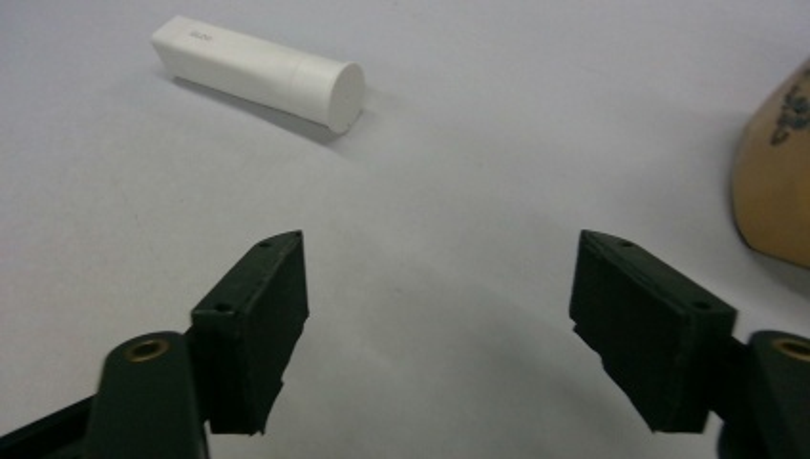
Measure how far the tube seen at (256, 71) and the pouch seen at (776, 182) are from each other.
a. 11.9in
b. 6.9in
b.
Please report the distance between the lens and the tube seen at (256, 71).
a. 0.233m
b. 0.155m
b.
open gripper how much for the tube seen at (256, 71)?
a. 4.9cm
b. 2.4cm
b.
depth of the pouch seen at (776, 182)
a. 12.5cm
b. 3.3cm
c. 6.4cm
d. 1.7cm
a.
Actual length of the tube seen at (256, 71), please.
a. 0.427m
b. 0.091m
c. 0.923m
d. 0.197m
b.
